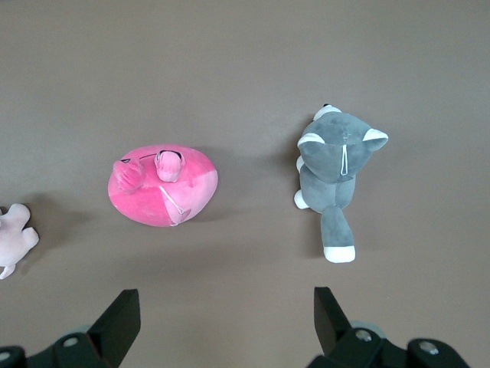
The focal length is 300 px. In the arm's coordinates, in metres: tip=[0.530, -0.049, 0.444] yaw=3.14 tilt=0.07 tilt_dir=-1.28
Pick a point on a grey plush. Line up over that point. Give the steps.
Grey plush: pixel (338, 143)
Spot straight below the gripper: (244, 203)
Gap right in the picture ≈ 0.148 m
Gap up in the picture ≈ 0.107 m
Picture right, in the arm's axes = (cos(yaw), sin(yaw)) = (cos(3.14), sin(3.14)) = (-1.000, 0.002)
Picture up, in the arm's axes = (-sin(yaw), cos(yaw)) = (-0.002, -1.000)
Move = gap right × picture right + gap up × picture up = 0.148 × (-1.000, 0.002) + 0.107 × (-0.002, -1.000) = (-0.148, -0.107) m
Goal = tip + move = (0.530, -0.049) + (-0.148, -0.107) = (0.382, -0.156) m
Distance to move = √((-0.148)² + (-0.107)²) = 0.183 m
Lined up already (within 0.02 m)? 0.183 ≥ 0.02, so no
